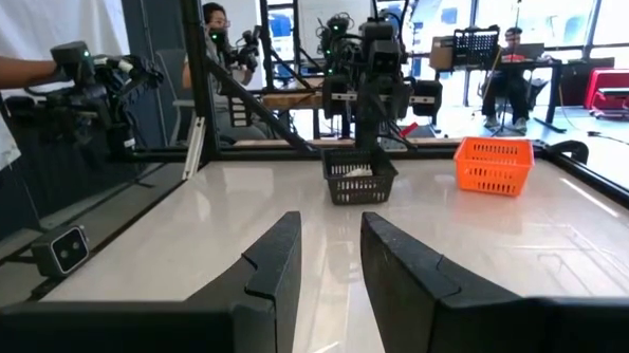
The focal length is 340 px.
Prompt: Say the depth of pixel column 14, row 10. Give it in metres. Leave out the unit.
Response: 2.16

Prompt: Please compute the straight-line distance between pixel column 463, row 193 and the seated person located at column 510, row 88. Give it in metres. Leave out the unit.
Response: 3.20

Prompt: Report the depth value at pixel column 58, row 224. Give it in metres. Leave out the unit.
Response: 2.52

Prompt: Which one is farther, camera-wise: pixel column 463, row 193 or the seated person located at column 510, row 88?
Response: seated person located at column 510, row 88

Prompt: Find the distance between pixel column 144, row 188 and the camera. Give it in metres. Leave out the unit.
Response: 3.05

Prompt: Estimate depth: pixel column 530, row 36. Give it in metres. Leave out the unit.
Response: 3.33

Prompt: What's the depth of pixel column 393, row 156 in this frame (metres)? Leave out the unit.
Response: 0.75

